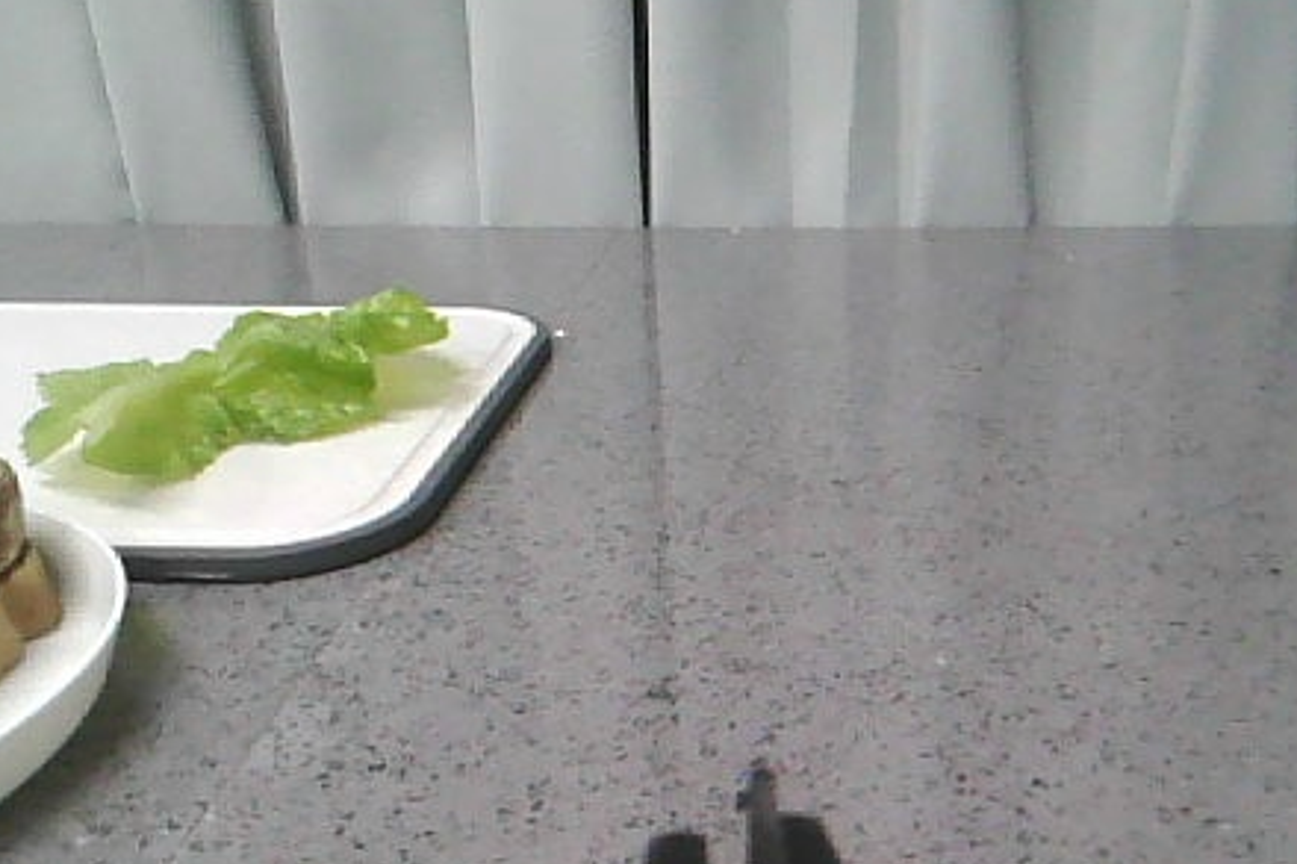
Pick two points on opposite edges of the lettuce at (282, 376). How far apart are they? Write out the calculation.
Physical span ≈ 14.3 cm
Endpoints: (24, 452), (446, 328)
Span in pixels = √((446 − 24)² + (452 − 328)²) = 440 px
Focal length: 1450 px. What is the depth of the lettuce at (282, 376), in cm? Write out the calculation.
Distance = focal length × physical span / span in pixels = 1450 × 14.3 / 440 = 47.1 cm
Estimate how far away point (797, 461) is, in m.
0.459
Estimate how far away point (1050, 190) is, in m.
0.752
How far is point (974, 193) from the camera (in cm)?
74.6
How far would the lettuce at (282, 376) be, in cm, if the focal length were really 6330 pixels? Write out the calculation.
Distance = focal length × physical span / span in pixels = 6330 × 14.3 / 440 = 205.7 cm
